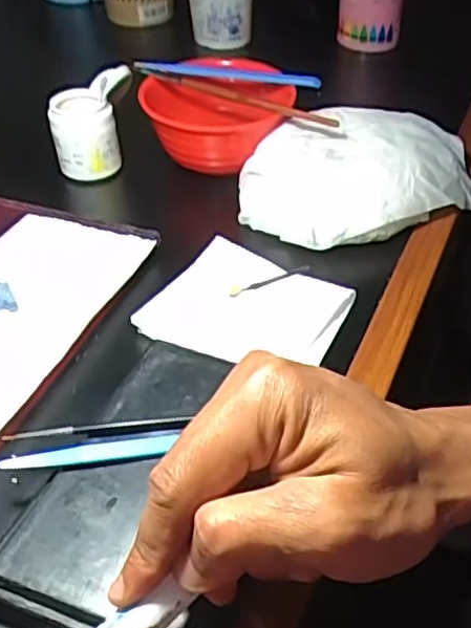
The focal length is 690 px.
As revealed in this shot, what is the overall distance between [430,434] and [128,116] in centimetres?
39.6

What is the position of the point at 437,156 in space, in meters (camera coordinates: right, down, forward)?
(0.141, -0.108, 0.483)

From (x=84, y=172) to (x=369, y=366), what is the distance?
0.272m

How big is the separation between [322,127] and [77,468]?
29.6cm

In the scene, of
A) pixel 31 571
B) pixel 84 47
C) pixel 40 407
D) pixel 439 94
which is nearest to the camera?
pixel 31 571

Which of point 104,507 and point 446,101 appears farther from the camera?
point 446,101

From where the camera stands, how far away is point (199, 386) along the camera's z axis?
0.341m

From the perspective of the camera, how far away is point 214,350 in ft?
1.469

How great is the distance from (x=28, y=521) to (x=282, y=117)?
323 mm

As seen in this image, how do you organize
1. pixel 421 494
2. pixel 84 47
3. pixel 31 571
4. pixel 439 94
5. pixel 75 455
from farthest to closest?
pixel 439 94
pixel 84 47
pixel 75 455
pixel 31 571
pixel 421 494

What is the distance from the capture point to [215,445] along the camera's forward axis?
8.47 inches

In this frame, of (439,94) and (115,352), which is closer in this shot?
(115,352)

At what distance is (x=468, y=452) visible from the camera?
0.244m

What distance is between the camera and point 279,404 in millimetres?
216

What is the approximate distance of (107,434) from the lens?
1.044ft

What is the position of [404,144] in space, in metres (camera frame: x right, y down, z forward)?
(0.116, -0.116, 0.480)

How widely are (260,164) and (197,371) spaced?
186mm

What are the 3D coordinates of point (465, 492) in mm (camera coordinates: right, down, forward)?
(81, 63, 235)

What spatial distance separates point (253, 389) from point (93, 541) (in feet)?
0.359

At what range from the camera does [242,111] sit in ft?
1.722

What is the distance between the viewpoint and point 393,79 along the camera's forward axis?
0.948 m

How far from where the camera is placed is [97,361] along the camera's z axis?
38.6 cm

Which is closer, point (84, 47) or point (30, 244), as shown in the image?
point (30, 244)
